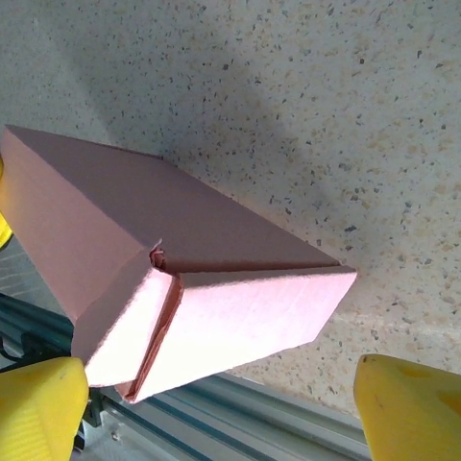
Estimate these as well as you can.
[INFO] distance from fingertips to the paper box at x=179, y=287: 24 millimeters
